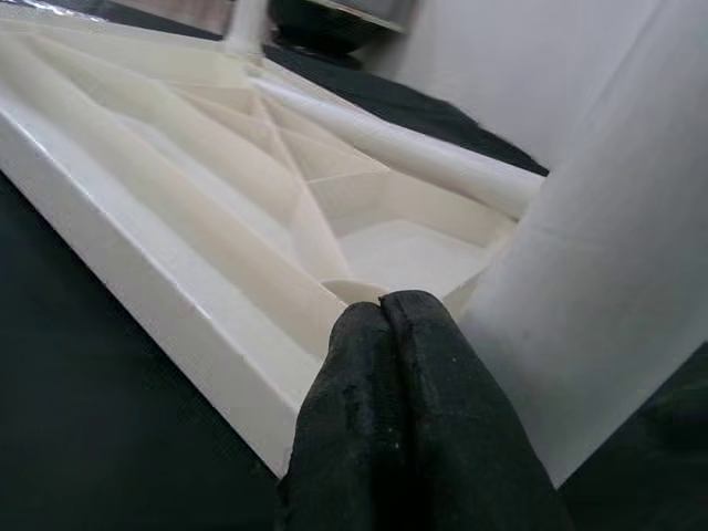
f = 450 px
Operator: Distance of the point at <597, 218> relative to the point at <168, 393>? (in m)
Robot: Around 0.145 metres
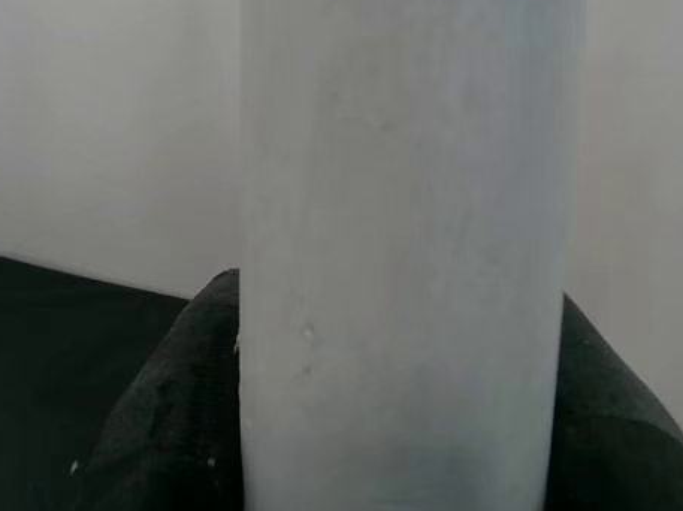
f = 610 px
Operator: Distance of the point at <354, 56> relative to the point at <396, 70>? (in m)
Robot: Around 0.004 metres
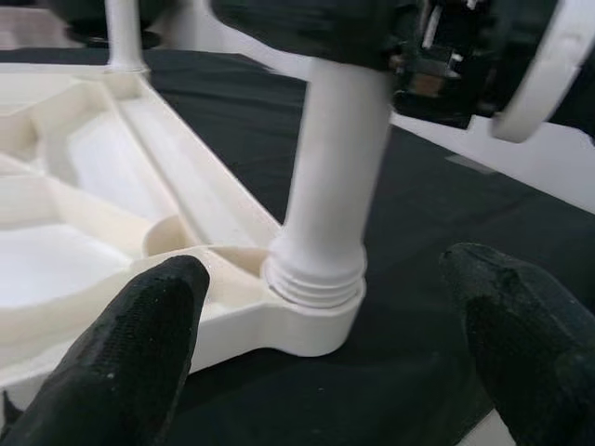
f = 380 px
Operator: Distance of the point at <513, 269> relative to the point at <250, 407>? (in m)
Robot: Around 0.158 metres
